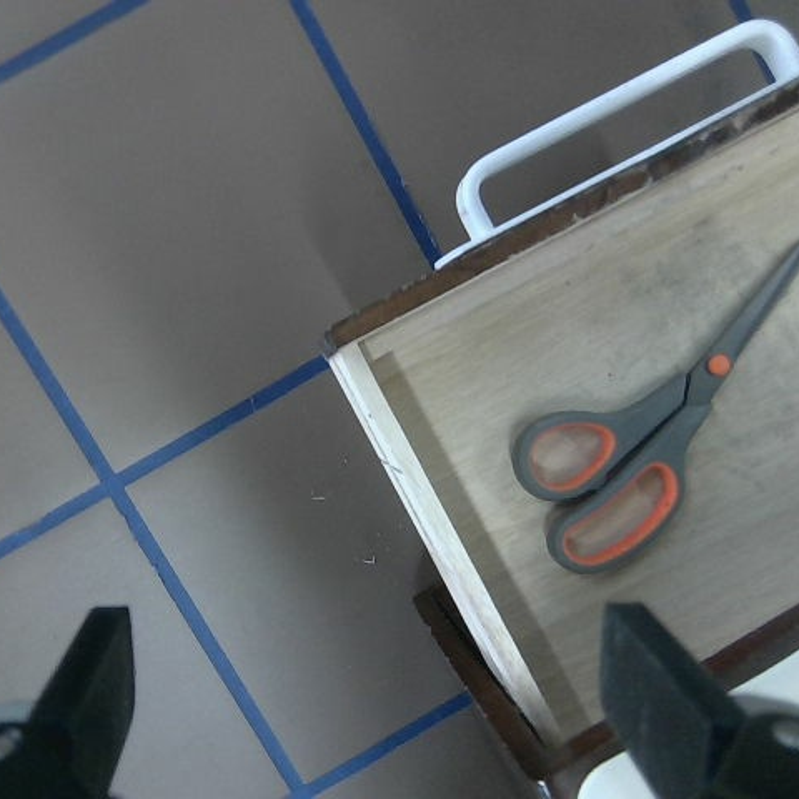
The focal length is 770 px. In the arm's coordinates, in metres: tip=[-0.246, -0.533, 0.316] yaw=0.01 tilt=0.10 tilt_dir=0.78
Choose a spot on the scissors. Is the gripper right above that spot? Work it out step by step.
Scissors: pixel (566, 453)
Going straight down, the gripper lands at: (285, 478)
Error right in the picture ≈ 0.124 m
Error up in the picture ≈ 0.027 m
Picture right, in the arm's axes = (cos(yaw), sin(yaw)) = (cos(0.01), sin(0.01)) = (1.000, 0.010)
Picture up, in the arm's axes = (-sin(yaw), cos(yaw)) = (-0.010, 1.000)
Move = error right * picture right + error up * picture up = 0.124 * (1.000, 0.010) + 0.027 * (-0.010, 1.000) = (0.124, 0.028) m
Goal = tip + move = (-0.246, -0.533) + (0.124, 0.028) = (-0.122, -0.505) m
Distance to move = sqrt(0.124^2 + 0.028^2) = 0.127 m
Lined up (within 0.02 m)? 0.127 >= 0.02, so no
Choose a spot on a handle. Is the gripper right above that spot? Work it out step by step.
Handle: pixel (603, 533)
Going straight down, the gripper lands at: (285, 478)
Error right in the picture ≈ 0.143 m
Error up in the picture ≈ -0.011 m
Picture right, in the arm's axes = (cos(yaw), sin(yaw)) = (cos(0.01), sin(0.01)) = (1.000, 0.010)
Picture up, in the arm's axes = (-sin(yaw), cos(yaw)) = (-0.010, 1.000)
Move = error right * picture right + error up * picture up = 0.143 * (1.000, 0.010) + (-0.011) * (-0.010, 1.000) = (0.143, -0.010) m
Goal = tip + move = (-0.246, -0.533) + (0.143, -0.010) = (-0.103, -0.543) m
Distance to move = sqrt(0.143^2 + (-0.010)^2) = 0.143 m
Lined up (within 0.02 m)? 0.143 >= 0.02, so no
